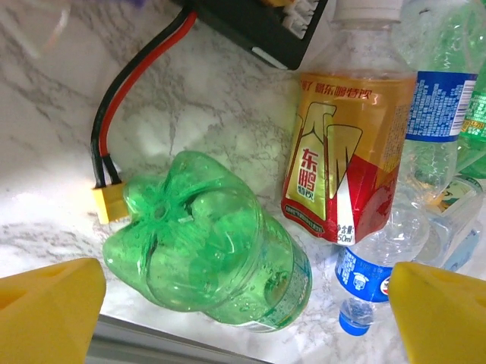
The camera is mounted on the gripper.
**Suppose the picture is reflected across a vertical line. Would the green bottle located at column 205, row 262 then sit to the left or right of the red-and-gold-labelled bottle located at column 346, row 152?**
right

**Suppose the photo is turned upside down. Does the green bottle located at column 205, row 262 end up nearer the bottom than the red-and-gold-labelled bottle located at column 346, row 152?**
no

